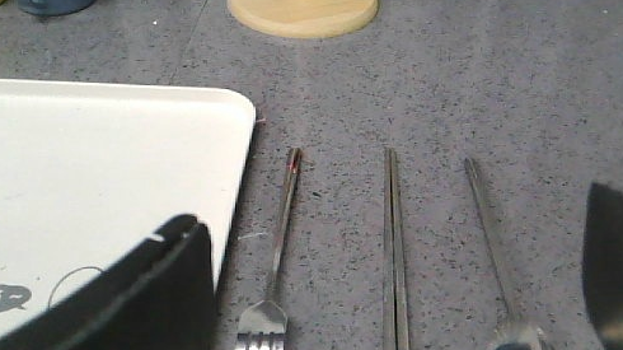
(1) Where should a robot be, left or right of the white plate at (95,162), to pull it away from the side edge of the picture it's nearest?
Solution: right
(2) Sweeping your eyes across from the left edge, would the white plate at (95,162) be seen after or before the midpoint?
Solution: before
